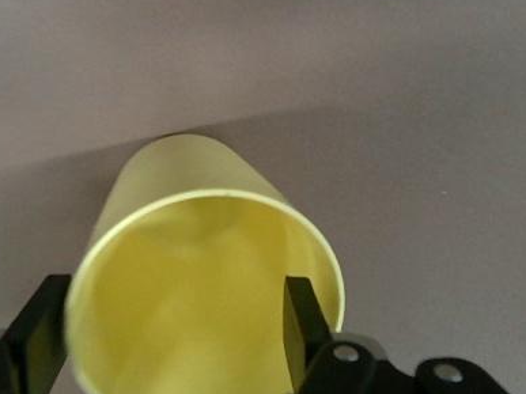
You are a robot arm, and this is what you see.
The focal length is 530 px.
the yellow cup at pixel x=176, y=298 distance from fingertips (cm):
3
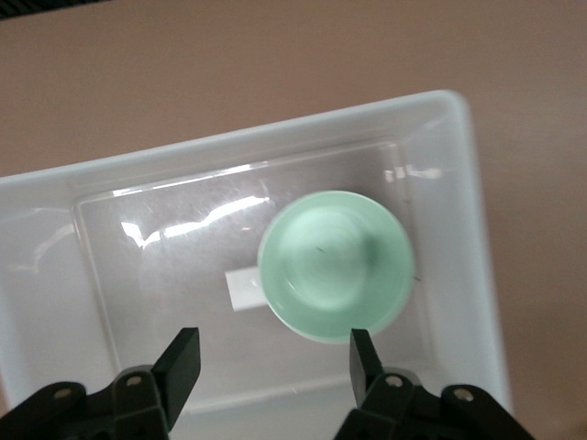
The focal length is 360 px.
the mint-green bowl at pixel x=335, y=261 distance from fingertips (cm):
17
